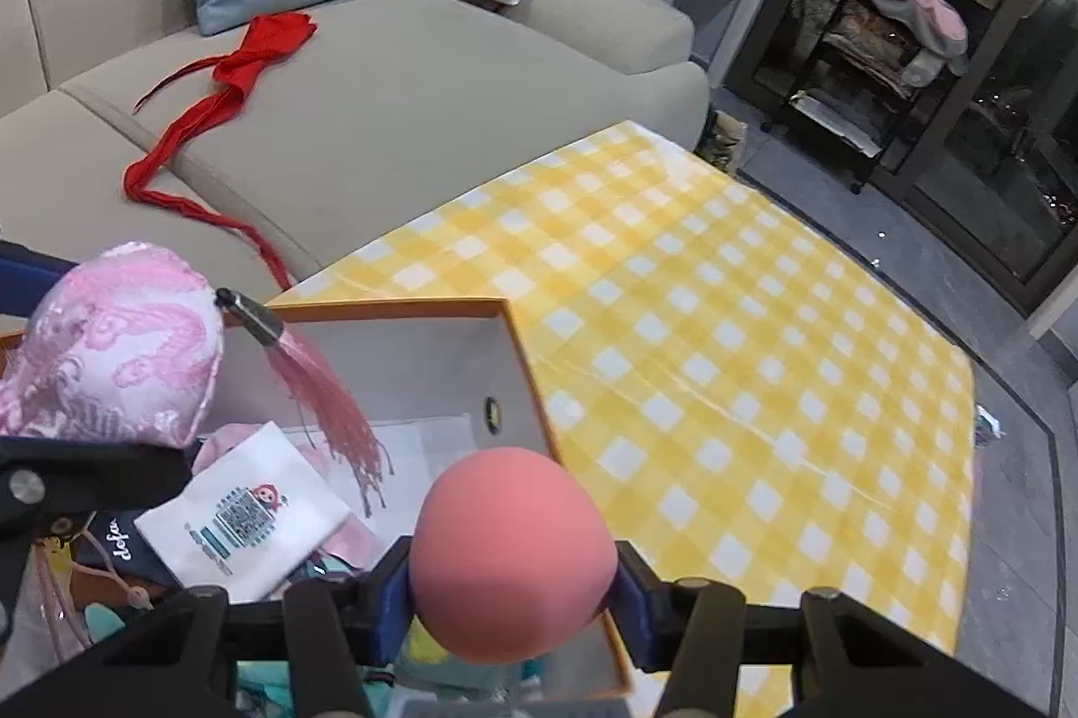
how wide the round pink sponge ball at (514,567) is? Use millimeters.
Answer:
Around 46 millimeters across.
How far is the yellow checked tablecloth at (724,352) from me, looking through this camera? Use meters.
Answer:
It's about 0.504 meters away.
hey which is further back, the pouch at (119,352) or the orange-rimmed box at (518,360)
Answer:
The orange-rimmed box is deeper.
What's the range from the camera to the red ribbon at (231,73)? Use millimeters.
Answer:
Depth: 530 millimeters.
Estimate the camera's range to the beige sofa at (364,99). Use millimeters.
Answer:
It's roughly 594 millimeters from the lens.
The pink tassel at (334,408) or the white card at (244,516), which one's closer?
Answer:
The pink tassel is closer to the camera.
